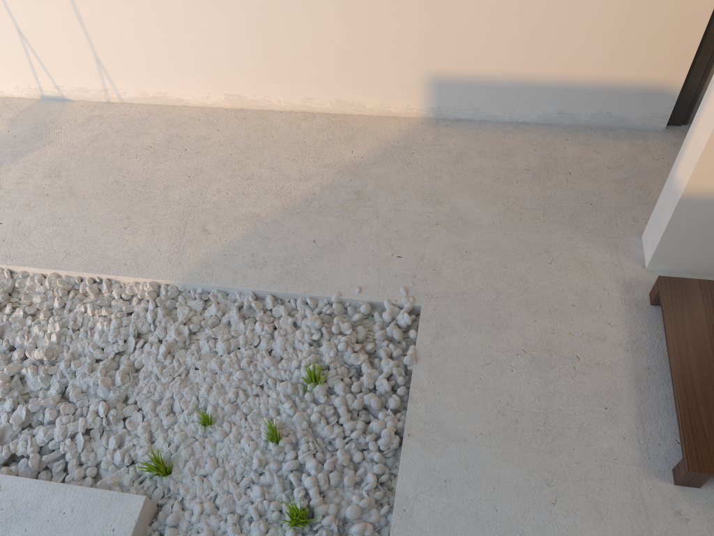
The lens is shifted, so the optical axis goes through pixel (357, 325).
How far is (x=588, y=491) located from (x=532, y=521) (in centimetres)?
19

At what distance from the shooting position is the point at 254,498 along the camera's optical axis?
6.00ft

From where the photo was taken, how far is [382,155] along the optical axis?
2685 millimetres

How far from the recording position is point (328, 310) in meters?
2.20

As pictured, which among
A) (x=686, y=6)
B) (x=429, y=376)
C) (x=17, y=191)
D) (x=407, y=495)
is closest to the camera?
(x=407, y=495)

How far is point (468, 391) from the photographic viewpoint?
1975 millimetres

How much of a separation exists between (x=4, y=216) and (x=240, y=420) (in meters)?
1.49

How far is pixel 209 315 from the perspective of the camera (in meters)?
2.29

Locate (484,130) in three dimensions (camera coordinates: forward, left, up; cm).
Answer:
(274, -57, 87)

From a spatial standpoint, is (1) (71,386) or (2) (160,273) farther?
(2) (160,273)

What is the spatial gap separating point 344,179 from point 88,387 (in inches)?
51.4

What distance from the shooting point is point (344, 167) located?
265cm

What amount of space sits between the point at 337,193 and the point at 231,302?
657 mm

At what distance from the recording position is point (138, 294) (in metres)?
2.32

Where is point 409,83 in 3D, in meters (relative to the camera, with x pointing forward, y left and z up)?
(2.69, -0.23, 1.06)

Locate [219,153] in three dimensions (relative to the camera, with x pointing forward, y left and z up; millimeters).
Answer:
(2761, 614, 772)

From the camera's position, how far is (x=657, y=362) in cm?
199

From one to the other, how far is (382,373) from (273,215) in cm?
86

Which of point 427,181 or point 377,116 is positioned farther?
point 377,116

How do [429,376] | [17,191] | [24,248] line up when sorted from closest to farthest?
[429,376] → [24,248] → [17,191]

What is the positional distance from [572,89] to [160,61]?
1829mm

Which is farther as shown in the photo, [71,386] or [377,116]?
[377,116]

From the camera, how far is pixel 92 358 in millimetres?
2170
